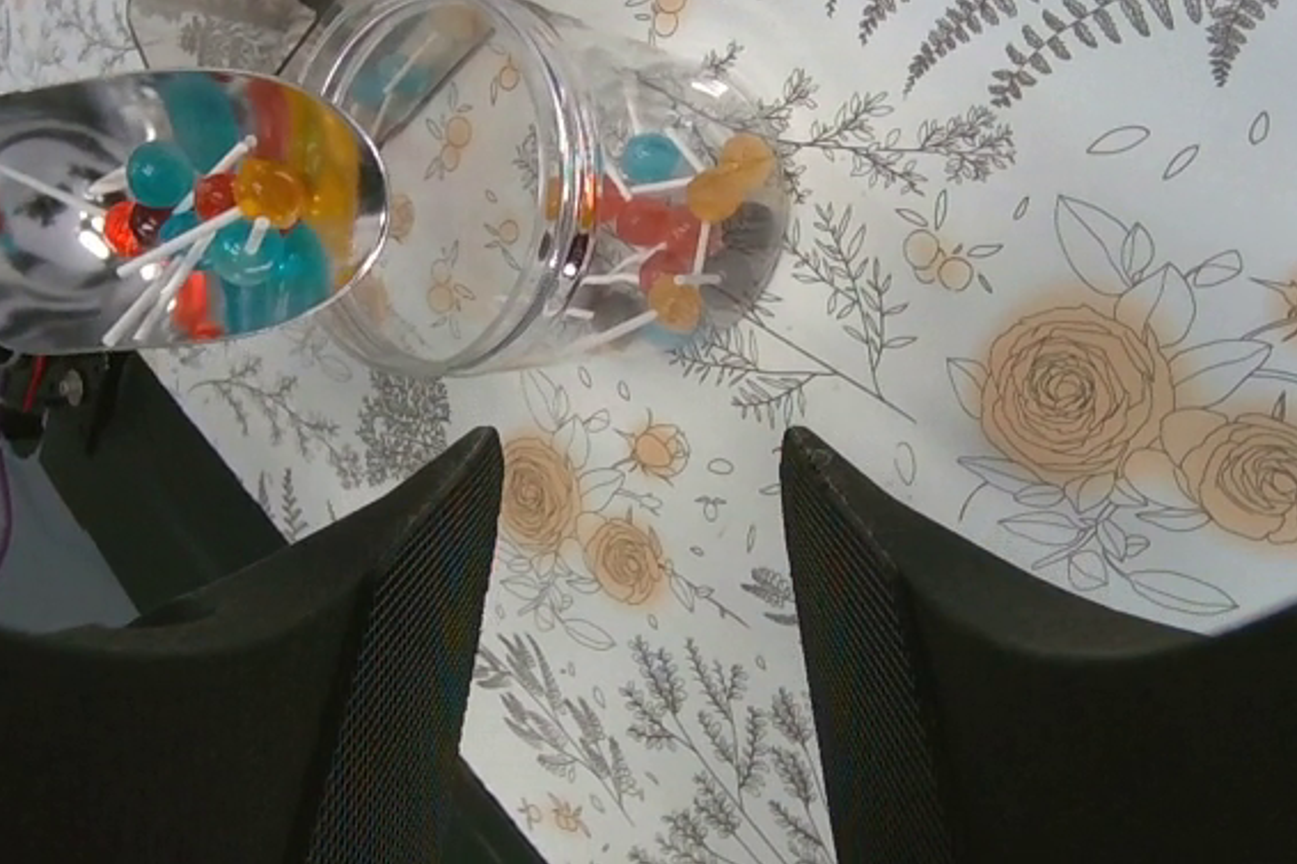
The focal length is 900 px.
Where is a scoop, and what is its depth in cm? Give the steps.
Pixel: (175, 207)
Endpoints: (133, 73), (169, 346)
Size in the image = sqrt((169 - 133)^2 + (346 - 73)^2) = 275 px
True size: about 5.9 cm
Depth = focal length * true size / size in the image = 900 * 5.9 / 275 = 19.3 cm
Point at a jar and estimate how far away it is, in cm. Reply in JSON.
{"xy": [587, 184], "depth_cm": 17.3}
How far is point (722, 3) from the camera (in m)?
0.253
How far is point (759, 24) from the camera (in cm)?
24.7
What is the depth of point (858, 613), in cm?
9.3
